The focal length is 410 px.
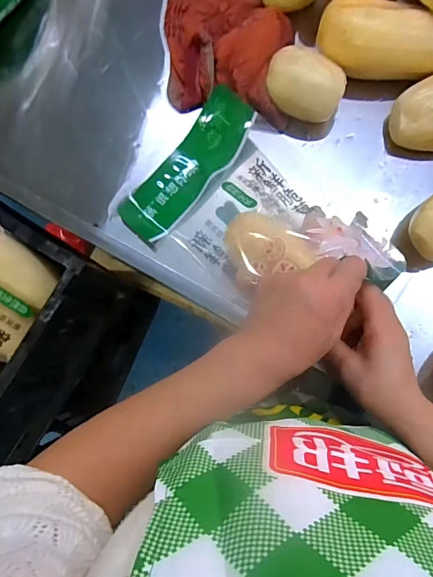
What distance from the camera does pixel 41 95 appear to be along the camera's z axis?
2.491 ft

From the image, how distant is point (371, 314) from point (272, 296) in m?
0.114

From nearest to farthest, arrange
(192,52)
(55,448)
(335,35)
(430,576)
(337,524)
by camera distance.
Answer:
(430,576)
(337,524)
(55,448)
(335,35)
(192,52)

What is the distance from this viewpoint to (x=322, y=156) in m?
0.505

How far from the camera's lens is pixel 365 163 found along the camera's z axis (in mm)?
502

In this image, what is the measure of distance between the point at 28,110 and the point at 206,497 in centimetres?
75.4

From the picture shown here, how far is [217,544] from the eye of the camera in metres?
0.169

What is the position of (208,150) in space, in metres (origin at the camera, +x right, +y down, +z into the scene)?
(-0.007, -0.161, 0.511)

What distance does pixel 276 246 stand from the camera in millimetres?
424

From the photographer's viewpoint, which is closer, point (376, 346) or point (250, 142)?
point (376, 346)

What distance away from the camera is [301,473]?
20.7 cm

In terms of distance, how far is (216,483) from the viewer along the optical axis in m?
0.199

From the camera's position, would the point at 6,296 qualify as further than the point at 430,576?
Yes

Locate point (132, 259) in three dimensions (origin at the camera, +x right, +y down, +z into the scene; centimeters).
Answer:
(-9.7, -3.1, 50.0)

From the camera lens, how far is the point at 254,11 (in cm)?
51.0

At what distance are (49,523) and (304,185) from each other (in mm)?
425

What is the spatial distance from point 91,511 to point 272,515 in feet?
0.484

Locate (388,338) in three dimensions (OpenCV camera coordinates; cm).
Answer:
(16.6, 4.9, 37.6)

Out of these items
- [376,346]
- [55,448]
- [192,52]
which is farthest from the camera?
[192,52]

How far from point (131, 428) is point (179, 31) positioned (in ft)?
1.533

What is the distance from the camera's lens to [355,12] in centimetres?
44.2

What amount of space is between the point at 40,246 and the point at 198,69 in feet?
0.896
